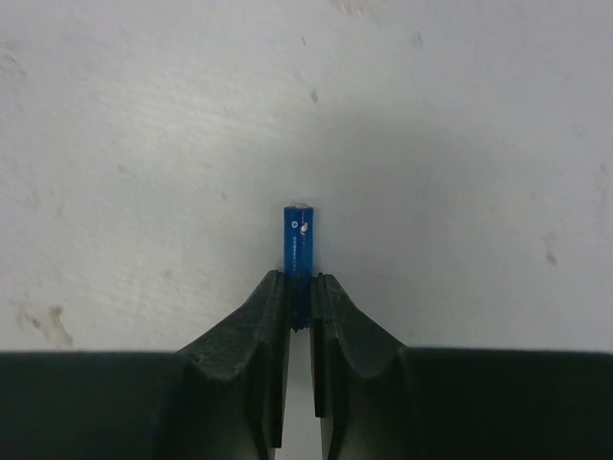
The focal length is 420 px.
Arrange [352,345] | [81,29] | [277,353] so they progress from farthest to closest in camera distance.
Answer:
[81,29] → [277,353] → [352,345]

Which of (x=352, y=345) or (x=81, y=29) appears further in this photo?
(x=81, y=29)

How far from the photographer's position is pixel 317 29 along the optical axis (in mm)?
135

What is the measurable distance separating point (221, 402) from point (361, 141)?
0.110 m

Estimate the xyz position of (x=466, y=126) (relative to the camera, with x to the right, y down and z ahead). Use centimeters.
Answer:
(5.5, -3.5, 14.1)

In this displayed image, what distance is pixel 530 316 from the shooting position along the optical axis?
5.98 inches

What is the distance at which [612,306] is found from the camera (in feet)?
0.498

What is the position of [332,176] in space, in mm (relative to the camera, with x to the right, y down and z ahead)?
(9, -18, 143)

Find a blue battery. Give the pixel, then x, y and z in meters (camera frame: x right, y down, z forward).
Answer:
(298,240), at (-0.003, 0.003, 0.140)

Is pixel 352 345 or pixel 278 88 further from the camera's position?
pixel 278 88

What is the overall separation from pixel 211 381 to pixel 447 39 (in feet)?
0.441

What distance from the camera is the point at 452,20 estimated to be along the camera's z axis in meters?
0.135

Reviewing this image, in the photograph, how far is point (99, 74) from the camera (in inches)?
5.37

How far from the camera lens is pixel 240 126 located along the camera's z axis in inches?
5.50

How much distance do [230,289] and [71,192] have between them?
64mm

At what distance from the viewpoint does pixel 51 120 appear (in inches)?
5.45

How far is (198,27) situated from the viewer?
0.135 m

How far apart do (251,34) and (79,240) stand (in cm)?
9.1
